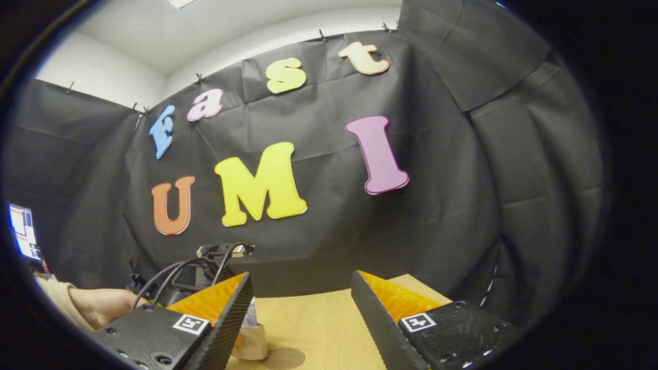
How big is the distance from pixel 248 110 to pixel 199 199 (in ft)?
1.706

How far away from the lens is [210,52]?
1567 millimetres

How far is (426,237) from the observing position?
24.48 inches

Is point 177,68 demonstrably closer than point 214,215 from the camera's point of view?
No

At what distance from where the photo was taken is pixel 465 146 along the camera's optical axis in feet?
2.015

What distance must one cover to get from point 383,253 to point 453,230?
0.909ft

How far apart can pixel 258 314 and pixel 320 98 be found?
3.194 ft

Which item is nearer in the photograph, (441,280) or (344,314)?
(344,314)

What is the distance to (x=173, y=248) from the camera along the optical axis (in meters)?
0.640

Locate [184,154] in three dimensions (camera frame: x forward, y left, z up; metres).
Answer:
(0.805, 0.716, 0.180)

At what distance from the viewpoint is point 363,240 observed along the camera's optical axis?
641 millimetres

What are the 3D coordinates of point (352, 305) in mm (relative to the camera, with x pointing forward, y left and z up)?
(505, -86, -416)

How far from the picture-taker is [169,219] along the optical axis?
26.94 inches

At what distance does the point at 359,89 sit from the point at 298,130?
33.2 cm

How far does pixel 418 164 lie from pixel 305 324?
665mm

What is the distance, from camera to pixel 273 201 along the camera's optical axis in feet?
2.279

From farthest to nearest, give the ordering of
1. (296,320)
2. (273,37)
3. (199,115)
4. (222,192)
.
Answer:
(273,37) → (199,115) → (222,192) → (296,320)

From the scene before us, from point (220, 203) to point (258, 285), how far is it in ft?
1.301

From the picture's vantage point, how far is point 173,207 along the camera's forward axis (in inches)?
27.81

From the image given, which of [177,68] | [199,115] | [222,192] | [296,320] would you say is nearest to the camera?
[296,320]

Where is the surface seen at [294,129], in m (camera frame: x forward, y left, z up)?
(0.768, 0.135, 0.252)

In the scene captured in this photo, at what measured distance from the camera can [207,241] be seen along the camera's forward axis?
25.70 inches

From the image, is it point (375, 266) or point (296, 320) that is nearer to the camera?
point (296, 320)
